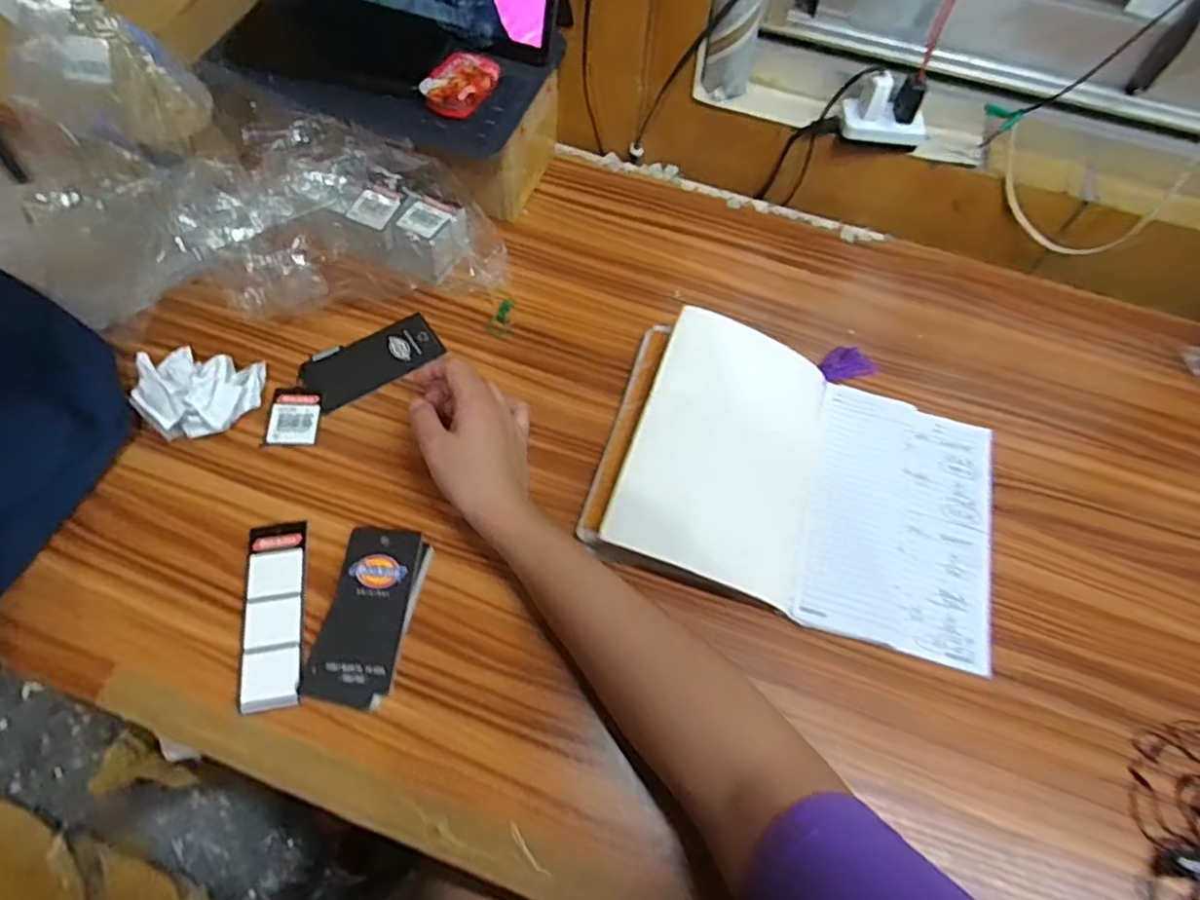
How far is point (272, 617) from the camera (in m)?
0.434
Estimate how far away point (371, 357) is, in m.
0.543
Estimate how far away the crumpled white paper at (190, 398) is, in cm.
49.2
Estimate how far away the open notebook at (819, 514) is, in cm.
48.4
